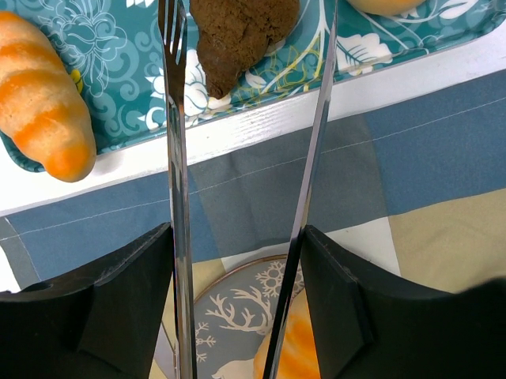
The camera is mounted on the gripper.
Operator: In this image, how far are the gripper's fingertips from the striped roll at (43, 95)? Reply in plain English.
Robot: Around 0.17 m, I'd say.
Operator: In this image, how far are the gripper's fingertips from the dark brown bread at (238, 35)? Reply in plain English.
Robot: Around 0.12 m, I'd say.
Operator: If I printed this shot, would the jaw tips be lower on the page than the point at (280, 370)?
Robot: No.
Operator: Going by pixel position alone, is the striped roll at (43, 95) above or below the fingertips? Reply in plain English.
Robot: In the frame, the striped roll at (43, 95) is above the fingertips.
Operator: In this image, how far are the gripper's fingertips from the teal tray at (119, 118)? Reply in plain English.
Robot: Around 0.16 m, I'd say.
